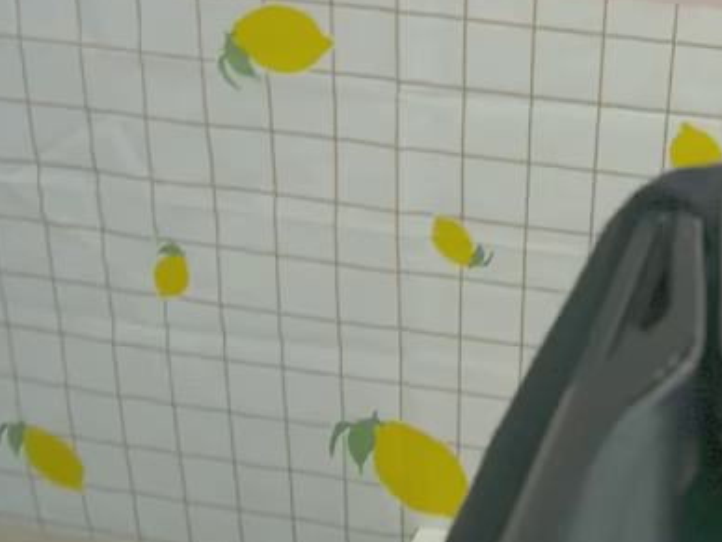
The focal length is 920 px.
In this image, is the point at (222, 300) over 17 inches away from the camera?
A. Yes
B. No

A. Yes

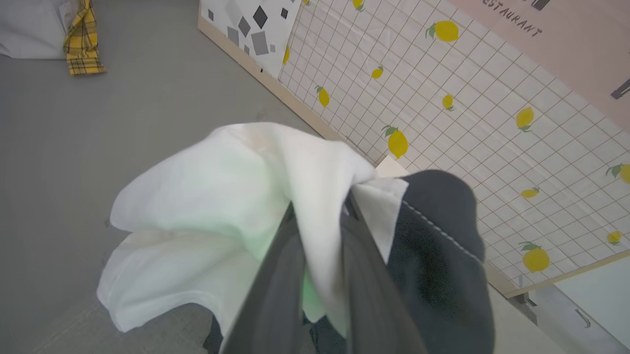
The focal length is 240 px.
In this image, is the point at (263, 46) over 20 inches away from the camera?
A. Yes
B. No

A. Yes

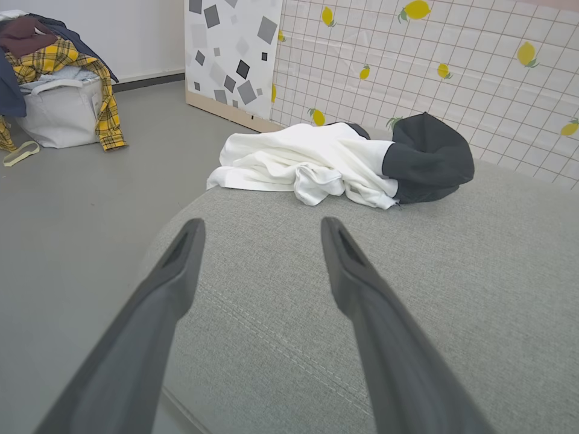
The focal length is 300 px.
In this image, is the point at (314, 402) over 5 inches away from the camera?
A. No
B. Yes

B. Yes

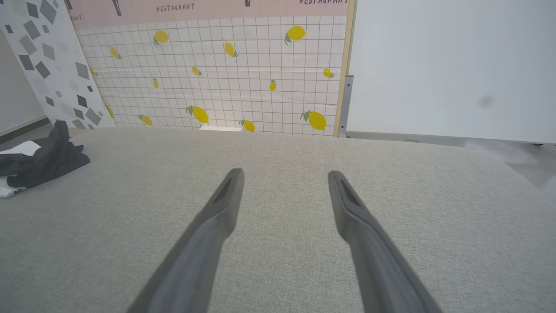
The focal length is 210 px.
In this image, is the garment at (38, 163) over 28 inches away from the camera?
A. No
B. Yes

A. No

